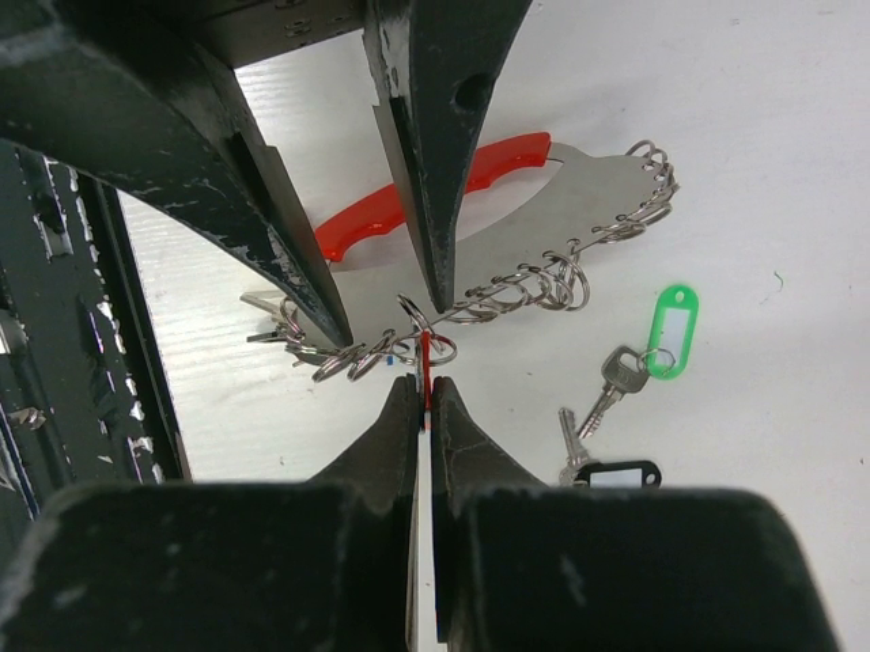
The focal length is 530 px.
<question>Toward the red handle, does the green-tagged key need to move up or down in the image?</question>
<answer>Up.</answer>
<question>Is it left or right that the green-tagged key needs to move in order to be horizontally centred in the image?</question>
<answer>Left.</answer>
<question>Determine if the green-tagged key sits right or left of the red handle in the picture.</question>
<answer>Right.</answer>
